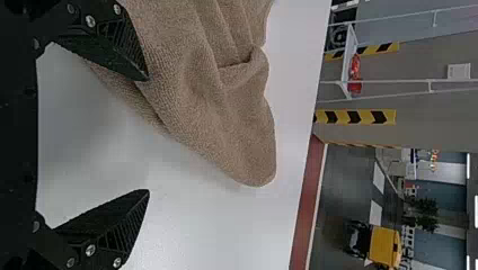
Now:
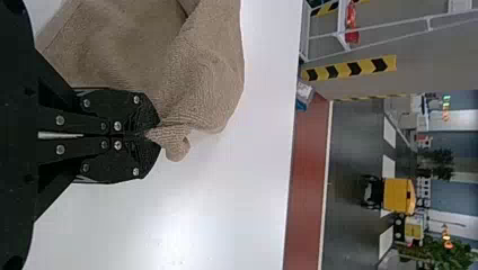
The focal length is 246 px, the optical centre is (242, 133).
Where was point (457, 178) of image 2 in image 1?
[440, 230]
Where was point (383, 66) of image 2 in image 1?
[383, 119]
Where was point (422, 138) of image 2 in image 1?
[409, 186]
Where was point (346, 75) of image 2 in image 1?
[345, 122]
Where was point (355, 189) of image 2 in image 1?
[341, 234]
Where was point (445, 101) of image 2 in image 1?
[433, 153]
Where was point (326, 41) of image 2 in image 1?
[329, 87]
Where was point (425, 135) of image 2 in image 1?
[412, 183]
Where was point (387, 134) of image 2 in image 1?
[376, 179]
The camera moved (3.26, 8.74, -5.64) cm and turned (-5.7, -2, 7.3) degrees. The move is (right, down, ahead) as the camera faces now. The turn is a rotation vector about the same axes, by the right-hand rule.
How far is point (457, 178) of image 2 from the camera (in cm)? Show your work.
In image 1: (440, 230)
Lens distortion: small
Corrected for the turn = (440, 230) rotated by (5.7, 2, -7.3) degrees = (458, 179)
Shift in x = 458 - 457 = 1 px, too small to triangulate
Estimated depth ≈ 1088.0 cm
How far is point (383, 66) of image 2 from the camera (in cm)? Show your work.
In image 1: (383, 119)
Lens distortion: small
Corrected for the turn = (383, 119) rotated by (5.7, 2, -7.3) degrees = (392, 75)
Shift in x = 392 - 383 = 9 px, too small to triangulate
Estimated depth ≈ 192.2 cm
